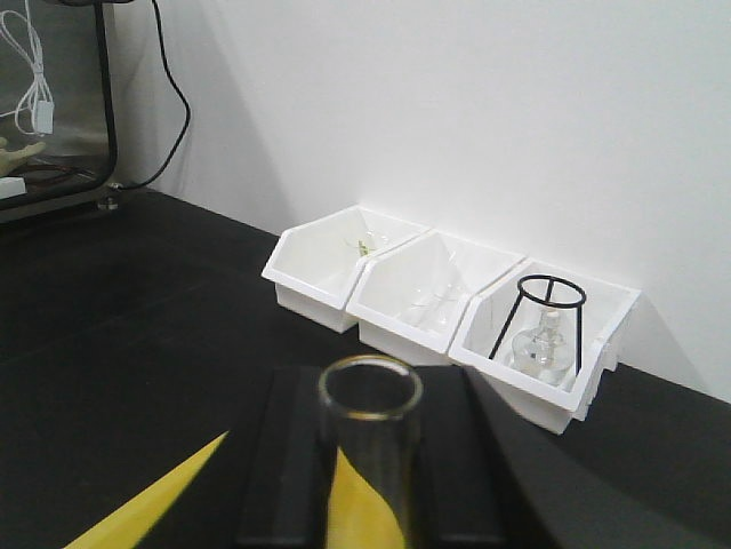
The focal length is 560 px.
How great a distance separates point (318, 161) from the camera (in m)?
1.01

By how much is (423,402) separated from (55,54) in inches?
45.46

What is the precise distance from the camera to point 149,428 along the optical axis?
1.989 ft

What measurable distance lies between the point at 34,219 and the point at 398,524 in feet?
3.94

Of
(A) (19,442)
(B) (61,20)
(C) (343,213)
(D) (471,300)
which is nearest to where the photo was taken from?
(A) (19,442)

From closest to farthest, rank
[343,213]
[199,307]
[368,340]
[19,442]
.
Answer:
1. [19,442]
2. [368,340]
3. [199,307]
4. [343,213]

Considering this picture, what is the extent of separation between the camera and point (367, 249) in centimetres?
96.6

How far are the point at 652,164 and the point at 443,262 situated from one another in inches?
12.78

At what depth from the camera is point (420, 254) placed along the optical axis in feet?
2.82

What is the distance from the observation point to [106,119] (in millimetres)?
1117

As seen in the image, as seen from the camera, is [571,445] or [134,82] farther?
[134,82]

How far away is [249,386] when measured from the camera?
0.68 metres

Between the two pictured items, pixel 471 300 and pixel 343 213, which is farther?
pixel 343 213

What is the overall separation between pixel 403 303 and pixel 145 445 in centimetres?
40.7

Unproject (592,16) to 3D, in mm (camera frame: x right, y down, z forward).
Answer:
(278, -290, 692)

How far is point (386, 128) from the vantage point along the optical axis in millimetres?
910

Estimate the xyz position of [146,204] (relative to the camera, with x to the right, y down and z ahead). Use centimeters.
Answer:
(-47.5, -11.1, 124.5)

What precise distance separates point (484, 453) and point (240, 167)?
3.618 feet

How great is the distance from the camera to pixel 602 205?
74.5 cm

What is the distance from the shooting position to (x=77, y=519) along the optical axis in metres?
0.50

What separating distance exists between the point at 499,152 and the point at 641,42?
218 mm

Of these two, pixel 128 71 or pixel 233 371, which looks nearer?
pixel 233 371

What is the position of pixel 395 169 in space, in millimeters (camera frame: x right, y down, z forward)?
(53, -139, 921)
